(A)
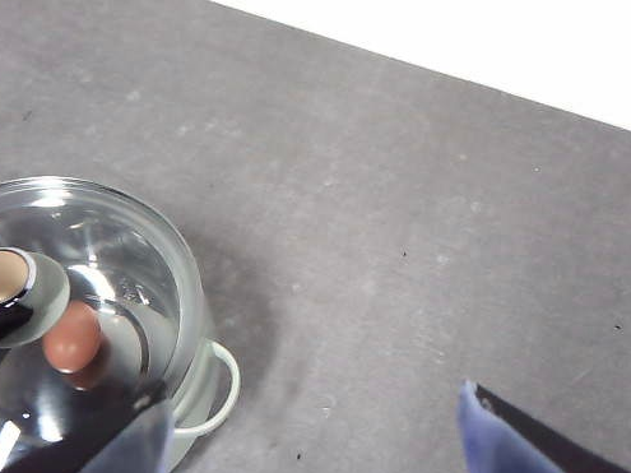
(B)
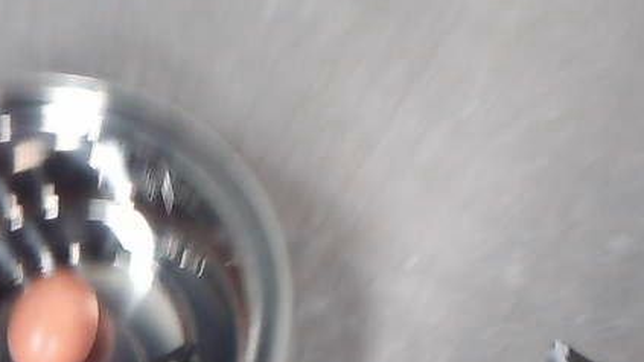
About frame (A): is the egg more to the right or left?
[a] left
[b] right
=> a
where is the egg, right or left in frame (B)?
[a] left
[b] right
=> a
